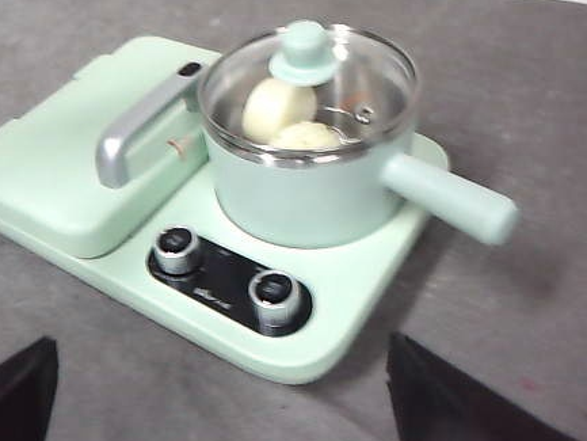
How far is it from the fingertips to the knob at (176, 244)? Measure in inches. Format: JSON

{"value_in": 12.6}

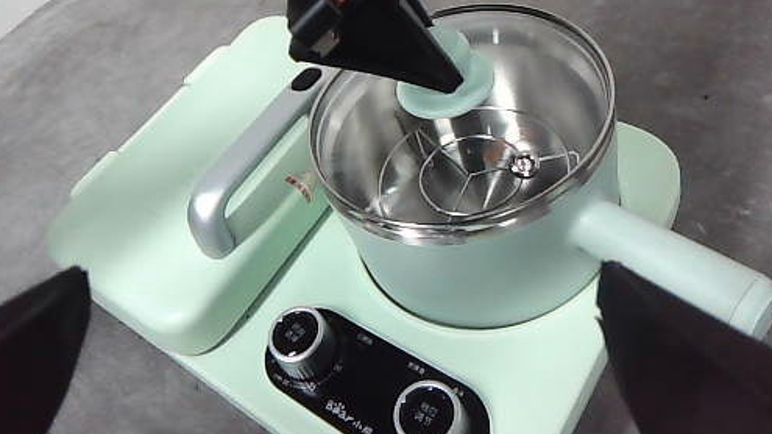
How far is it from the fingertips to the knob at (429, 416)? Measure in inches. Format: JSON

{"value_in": 9.2}

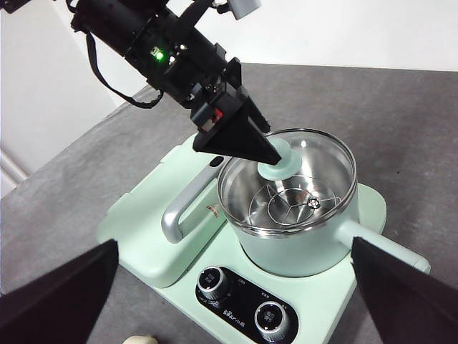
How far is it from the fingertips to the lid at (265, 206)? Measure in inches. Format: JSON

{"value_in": 10.1}

